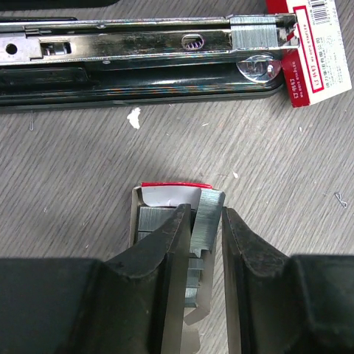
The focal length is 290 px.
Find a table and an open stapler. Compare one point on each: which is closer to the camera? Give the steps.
Table: pixel (304, 170), depth ≈ 17.6 cm
Open stapler: pixel (121, 44), depth ≈ 11.8 cm
Compare the depths: 11.8 < 17.6
Closer to the camera: open stapler
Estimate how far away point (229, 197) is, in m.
0.165
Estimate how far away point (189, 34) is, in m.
0.124
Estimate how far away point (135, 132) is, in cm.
14.9
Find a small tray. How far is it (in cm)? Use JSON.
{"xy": [136, 217], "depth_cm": 14.8}
